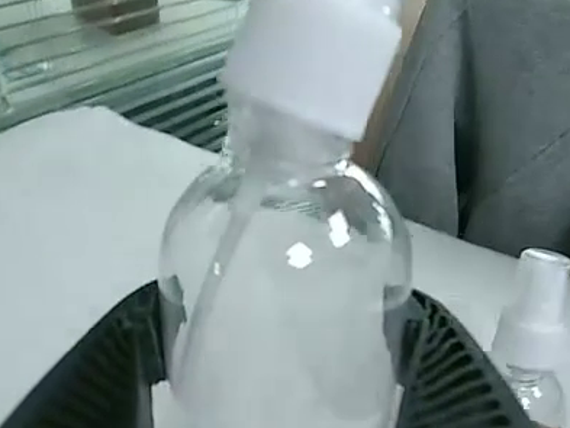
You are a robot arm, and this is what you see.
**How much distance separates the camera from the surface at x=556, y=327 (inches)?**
I'd say 9.6 inches.

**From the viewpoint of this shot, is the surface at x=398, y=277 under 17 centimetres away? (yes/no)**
yes

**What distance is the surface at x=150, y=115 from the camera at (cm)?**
I'd estimate 97.2 centimetres.

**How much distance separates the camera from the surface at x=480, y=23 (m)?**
About 0.468 metres.

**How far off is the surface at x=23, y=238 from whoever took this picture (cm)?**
53.1 centimetres, roughly.

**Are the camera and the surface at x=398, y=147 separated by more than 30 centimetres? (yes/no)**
yes

